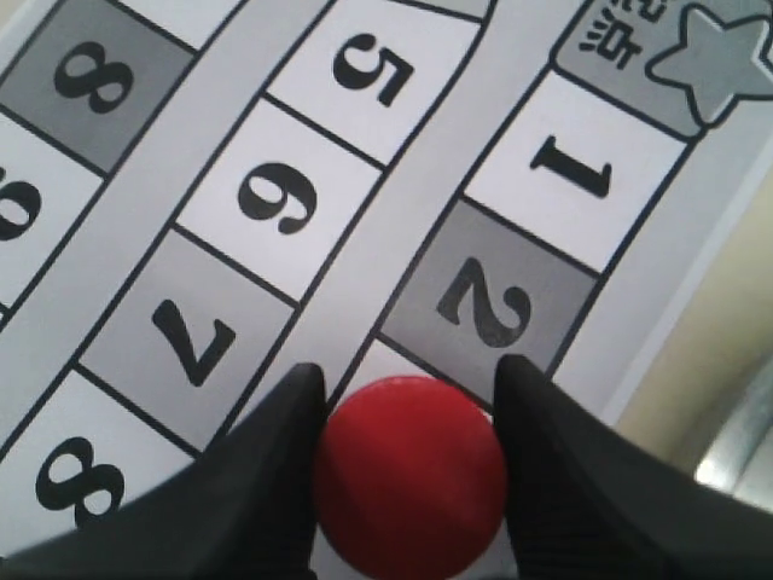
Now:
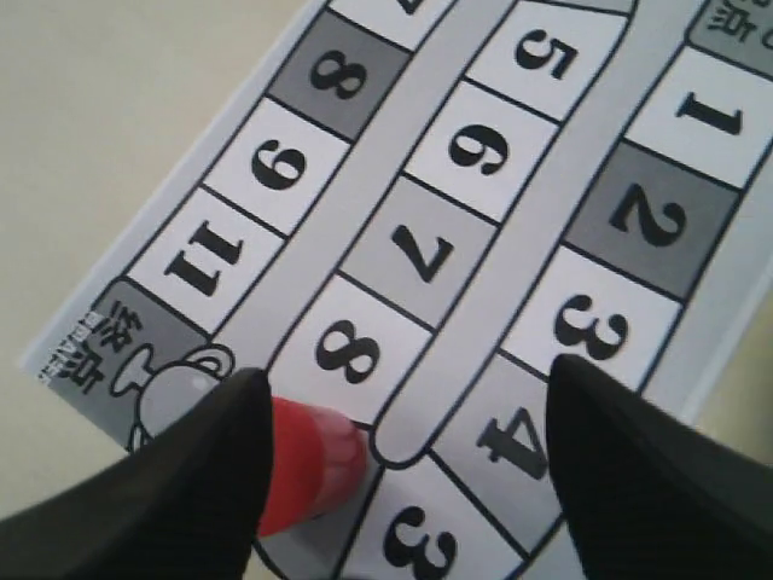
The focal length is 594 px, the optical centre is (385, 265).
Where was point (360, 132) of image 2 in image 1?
[119, 162]
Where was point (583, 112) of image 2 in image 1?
[415, 155]
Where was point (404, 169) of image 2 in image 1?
[175, 220]
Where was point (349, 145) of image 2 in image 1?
[102, 180]
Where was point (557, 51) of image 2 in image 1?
[388, 66]
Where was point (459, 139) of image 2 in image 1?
[253, 181]
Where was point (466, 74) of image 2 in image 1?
[268, 89]
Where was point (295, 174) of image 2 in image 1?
[25, 219]
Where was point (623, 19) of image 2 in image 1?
[475, 27]
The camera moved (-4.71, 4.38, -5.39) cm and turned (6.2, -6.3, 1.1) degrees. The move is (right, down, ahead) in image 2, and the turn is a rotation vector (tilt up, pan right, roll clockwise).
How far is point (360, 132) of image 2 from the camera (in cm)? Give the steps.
Same point in image 1: (119, 162)
Lens distortion: small
Corrected for the turn = (119, 162) rotated by (-6.2, 6.3, -1.1) degrees = (195, 234)
Parallax in x = 195 - 360 = -165 px
Pixels from centre = 195 - 385 = -190 px
Depth = (focal length * move right - pixels from centre * move ahead) / parallax = (594 * (-4.71) - (-190) * (-5.39)) / (-165) = (-2797.74 - 1024.1) / (-165) = -3821.84 / (-165) = 23.2 cm
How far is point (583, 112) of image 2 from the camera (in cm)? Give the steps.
Same point in image 1: (415, 155)
Lens distortion: small
Corrected for the turn = (415, 155) rotated by (-6.2, 6.3, -1.1) degrees = (479, 218)
Parallax in y = 218 - 112 = 106 px
Pixels from centre = 218 - 265 = -47 px
Depth = (focal length * move down - pixels from centre * move ahead) / parallax = (594 * 4.38 - (-47) * (-5.39)) / 106 = (2601.72 - 253.33) / 106 = 2348.39 / 106 = 22.2 cm
